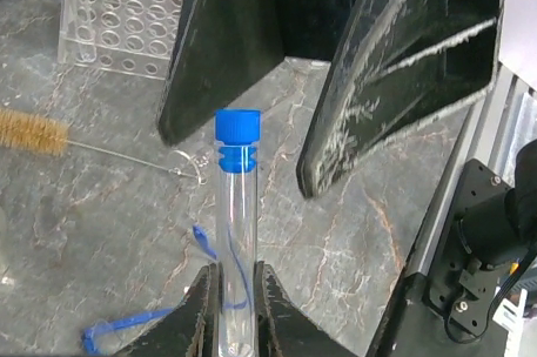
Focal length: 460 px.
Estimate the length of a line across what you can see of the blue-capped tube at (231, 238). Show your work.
Actual span ≈ 1.2 cm
Edges: (217, 238), (256, 238)
Span in the image = 256 - 217 = 39 px
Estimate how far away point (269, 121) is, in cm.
43.1
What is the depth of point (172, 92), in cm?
17.0
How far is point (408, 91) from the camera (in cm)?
15.2
